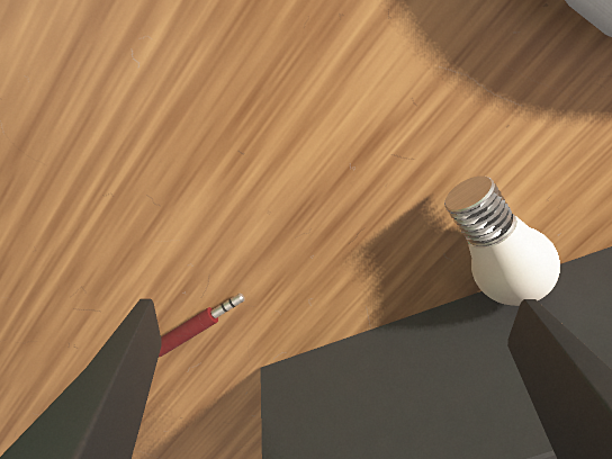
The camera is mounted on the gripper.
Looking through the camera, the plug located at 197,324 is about 176 millimetres away.
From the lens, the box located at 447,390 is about 154 millimetres away.
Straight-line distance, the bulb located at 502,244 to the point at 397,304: 50 millimetres.
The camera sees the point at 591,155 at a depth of 167 millimetres.
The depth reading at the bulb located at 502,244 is 153 millimetres.
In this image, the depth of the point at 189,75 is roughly 143 millimetres.
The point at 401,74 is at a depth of 149 millimetres.
